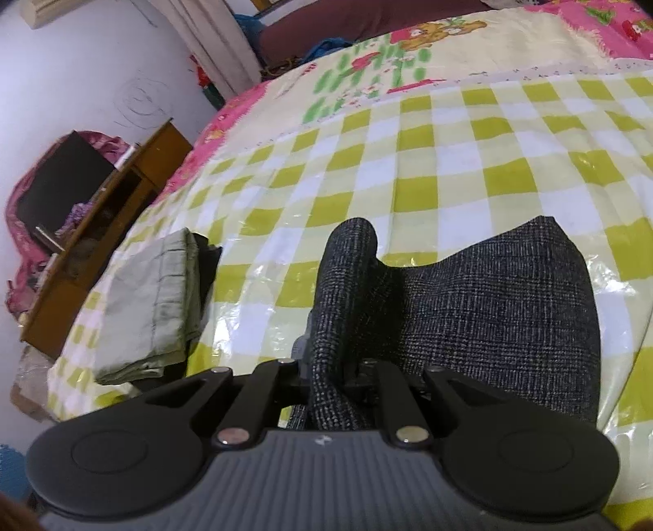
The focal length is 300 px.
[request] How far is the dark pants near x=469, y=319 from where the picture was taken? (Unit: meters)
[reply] 0.168m
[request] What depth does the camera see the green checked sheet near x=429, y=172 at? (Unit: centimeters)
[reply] 32.4cm
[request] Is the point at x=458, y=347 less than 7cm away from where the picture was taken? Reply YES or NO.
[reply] NO
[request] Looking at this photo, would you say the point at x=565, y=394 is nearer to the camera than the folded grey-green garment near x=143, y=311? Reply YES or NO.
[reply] YES
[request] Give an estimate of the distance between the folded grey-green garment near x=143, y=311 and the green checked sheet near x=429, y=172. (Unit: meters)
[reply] 0.391m
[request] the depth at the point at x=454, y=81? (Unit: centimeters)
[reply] 42.1cm
